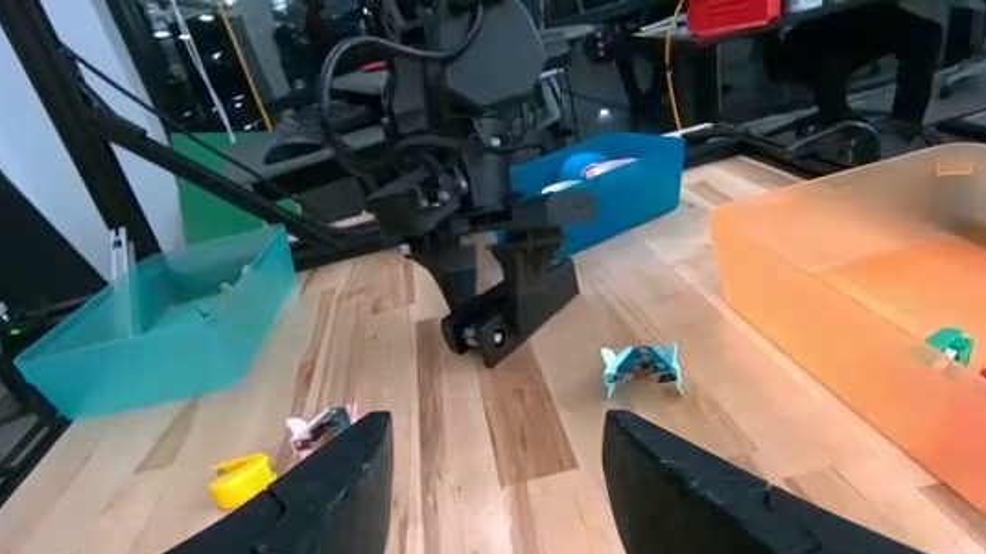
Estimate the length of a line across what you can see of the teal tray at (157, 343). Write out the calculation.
Actual size ≈ 25.5 cm
Edge pixels: (19, 366), (290, 295)
Size in pixels = sqrt((290 - 19)^2 + (366 - 295)^2) = 280 px
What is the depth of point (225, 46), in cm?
329.3
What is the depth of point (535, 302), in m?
0.46
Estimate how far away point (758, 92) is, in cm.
292.8
